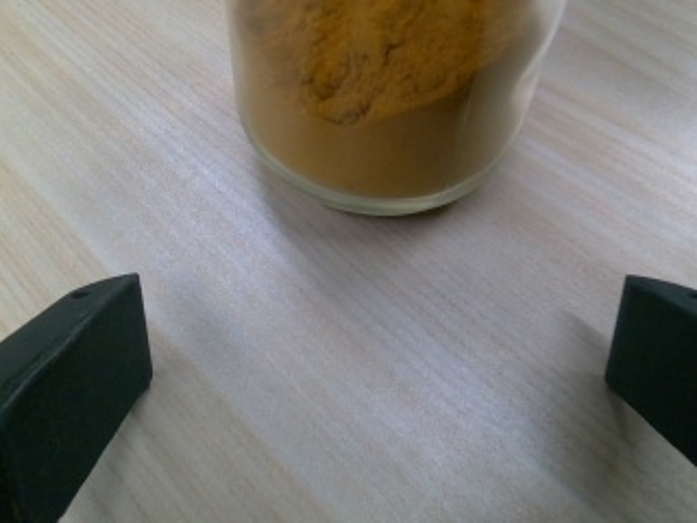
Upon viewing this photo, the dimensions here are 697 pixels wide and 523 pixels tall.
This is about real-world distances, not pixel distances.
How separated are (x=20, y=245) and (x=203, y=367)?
0.192ft

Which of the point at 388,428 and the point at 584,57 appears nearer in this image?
the point at 388,428

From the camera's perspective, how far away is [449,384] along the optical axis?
0.10 metres

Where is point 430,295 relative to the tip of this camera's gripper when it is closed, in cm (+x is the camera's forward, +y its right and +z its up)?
(0.1, 1.4, -0.2)

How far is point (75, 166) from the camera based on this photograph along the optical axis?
127mm

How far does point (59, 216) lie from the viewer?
12.0 centimetres

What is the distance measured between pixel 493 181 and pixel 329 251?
0.161 feet

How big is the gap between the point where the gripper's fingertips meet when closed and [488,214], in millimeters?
38

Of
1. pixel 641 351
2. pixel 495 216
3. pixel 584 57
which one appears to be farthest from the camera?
pixel 584 57

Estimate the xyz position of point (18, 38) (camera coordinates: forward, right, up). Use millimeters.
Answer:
(150, -107, 73)

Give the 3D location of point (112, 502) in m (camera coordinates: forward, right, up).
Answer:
(0.090, -0.046, -0.047)

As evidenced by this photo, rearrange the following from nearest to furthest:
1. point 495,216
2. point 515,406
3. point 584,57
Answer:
1. point 515,406
2. point 495,216
3. point 584,57

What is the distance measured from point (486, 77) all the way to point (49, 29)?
145mm

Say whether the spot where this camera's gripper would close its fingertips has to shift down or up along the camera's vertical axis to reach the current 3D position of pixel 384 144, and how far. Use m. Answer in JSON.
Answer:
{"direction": "up", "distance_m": 0.031}

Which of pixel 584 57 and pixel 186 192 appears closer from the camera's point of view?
pixel 186 192

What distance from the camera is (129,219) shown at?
0.12 meters

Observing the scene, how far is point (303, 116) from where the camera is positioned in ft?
0.33

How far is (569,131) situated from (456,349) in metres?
0.08

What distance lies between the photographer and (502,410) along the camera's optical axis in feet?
0.33

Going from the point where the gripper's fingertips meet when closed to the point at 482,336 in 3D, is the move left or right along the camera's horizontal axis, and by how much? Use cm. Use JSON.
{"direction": "right", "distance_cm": 2.5}

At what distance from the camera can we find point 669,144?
137 millimetres

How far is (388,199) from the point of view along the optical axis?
115 mm

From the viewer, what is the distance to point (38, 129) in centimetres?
13.3

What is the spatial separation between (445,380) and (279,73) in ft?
0.24

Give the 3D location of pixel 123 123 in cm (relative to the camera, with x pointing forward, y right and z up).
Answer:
(13.5, -6.5, 4.0)

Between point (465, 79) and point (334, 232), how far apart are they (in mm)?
48

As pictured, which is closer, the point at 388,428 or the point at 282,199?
the point at 388,428
